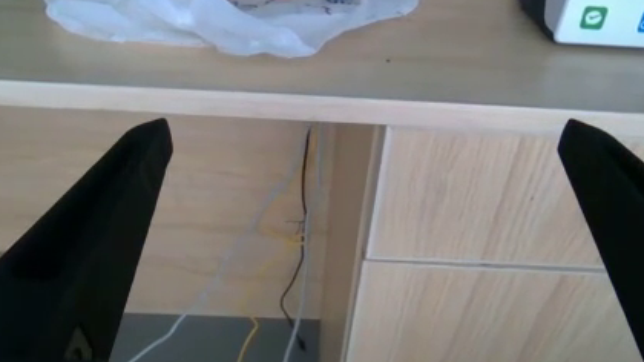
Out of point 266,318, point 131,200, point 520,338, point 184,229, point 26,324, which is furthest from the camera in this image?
point 266,318

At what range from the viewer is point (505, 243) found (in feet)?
1.321

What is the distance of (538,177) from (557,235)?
0.218 feet

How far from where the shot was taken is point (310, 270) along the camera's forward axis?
44.77 inches

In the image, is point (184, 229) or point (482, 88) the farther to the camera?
point (184, 229)

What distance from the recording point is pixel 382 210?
0.381 metres

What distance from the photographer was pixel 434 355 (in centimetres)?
50.4

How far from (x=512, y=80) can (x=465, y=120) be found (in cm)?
5.5

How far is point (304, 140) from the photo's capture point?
36.15 inches

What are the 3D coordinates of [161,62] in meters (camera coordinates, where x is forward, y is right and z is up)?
(0.341, -0.108, 0.080)

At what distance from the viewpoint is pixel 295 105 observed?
319mm

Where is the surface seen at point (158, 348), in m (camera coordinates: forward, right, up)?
(1.220, -0.383, -0.395)

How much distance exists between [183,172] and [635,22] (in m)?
0.803

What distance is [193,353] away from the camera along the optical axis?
1.211 meters

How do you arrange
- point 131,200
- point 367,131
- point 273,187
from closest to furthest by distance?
point 131,200 → point 367,131 → point 273,187

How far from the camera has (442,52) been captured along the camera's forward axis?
1.227ft

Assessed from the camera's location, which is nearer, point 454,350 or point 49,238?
point 49,238

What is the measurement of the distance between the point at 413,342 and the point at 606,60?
30.2 centimetres

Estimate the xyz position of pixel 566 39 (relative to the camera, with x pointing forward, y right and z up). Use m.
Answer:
(0.387, 0.192, 0.111)

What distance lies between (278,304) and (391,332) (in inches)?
31.38

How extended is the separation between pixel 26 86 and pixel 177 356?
101.7 centimetres

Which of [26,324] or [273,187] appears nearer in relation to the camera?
[26,324]

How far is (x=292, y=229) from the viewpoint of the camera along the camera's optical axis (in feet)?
3.505
